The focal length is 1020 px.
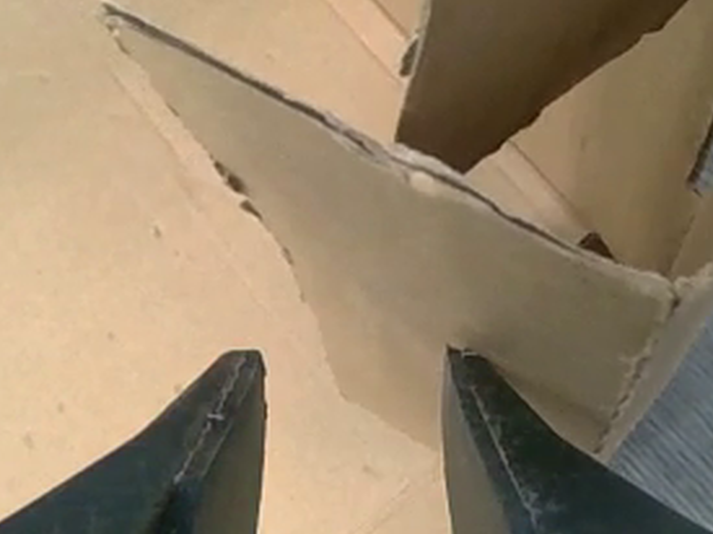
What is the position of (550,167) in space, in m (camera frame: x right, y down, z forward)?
(0.049, -0.025, 0.259)

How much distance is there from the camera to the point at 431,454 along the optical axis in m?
0.271

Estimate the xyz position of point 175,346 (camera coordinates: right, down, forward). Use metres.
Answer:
(-0.053, 0.023, 0.300)

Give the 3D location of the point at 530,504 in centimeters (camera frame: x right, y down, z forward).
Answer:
(1.5, 2.0, 8.8)

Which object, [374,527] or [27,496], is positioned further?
[27,496]

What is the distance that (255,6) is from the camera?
307 millimetres

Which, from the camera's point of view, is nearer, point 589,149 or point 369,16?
point 589,149

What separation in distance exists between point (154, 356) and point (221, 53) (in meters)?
0.093

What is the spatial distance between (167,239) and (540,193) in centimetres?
11.3

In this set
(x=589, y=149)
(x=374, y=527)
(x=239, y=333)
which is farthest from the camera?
(x=239, y=333)

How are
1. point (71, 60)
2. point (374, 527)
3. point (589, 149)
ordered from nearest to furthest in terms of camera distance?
point (589, 149), point (374, 527), point (71, 60)

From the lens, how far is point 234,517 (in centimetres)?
11.3

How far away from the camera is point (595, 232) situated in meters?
0.252

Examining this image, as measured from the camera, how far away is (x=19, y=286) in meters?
0.320

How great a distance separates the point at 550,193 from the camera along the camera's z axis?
261 millimetres

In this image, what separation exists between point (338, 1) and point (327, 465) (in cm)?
13.3

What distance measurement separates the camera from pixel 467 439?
11.2 cm

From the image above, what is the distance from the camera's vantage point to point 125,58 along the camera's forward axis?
320 mm

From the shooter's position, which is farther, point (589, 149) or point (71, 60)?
point (71, 60)

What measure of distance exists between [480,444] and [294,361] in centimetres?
18.3

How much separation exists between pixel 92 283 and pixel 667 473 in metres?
0.175

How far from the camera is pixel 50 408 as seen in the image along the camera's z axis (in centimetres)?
31.0

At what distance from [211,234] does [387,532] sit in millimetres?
99
